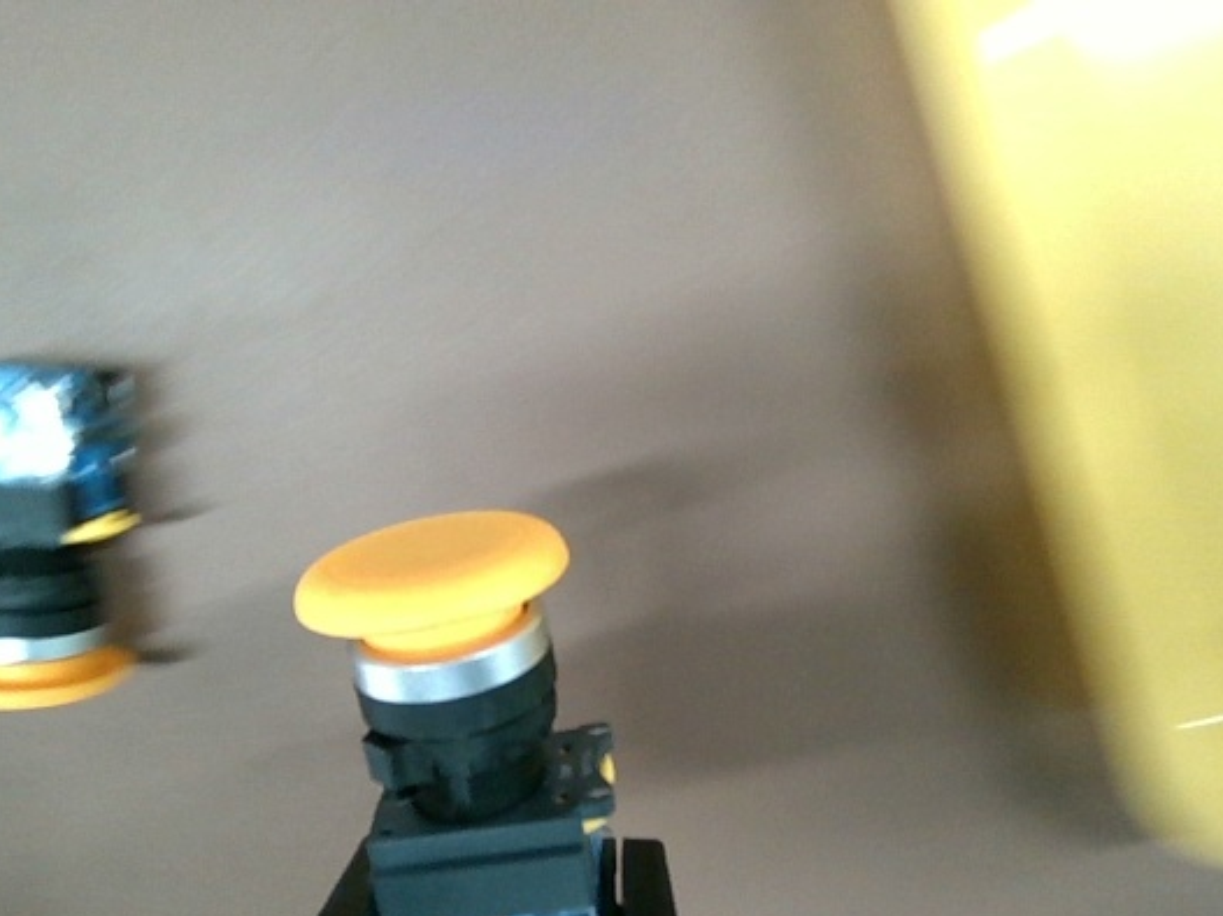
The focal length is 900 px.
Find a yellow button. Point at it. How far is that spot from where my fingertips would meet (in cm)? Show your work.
Where the fingertips would meet: at (516, 889), depth ≈ 16.4 cm
Yellow button: at (426, 591), depth ≈ 11.8 cm
Forward = object depth - fingertip depth = 11.8 - 16.4 = -4.6 cm
Right of the fingertips ≈ -0.9 cm
Down from the fingertips ≈ -5.6 cm
Distance = √(forward² + right² + down²) = √((-4.6)² + (-0.9)² + (-5.6)²) = 7.3 cm
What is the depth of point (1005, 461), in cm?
21.2
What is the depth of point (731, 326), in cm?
20.6
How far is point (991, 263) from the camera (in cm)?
20.1
